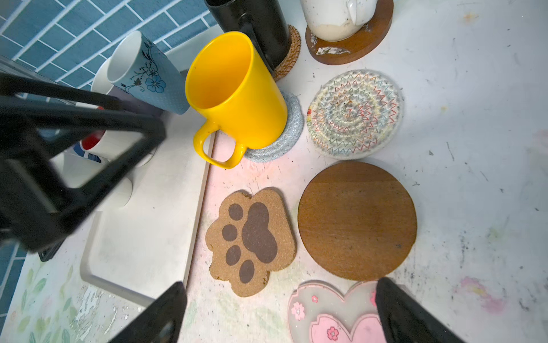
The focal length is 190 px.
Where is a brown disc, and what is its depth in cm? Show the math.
Location: (356, 218)
Edges: (331, 272), (382, 169)
Size in the image = √((382 − 331)² + (272 − 169)²) = 115 px
True size ≈ 10.7 cm
Distance from the camera = focal length × true size / size in the image = 190 × 10.7 / 115 = 17.7 cm
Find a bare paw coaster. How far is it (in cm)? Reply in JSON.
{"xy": [250, 241], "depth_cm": 23.6}
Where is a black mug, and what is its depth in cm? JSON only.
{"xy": [252, 17], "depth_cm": 22.4}
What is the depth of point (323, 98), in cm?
24.4
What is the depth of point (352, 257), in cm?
18.4
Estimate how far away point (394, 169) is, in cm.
19.8
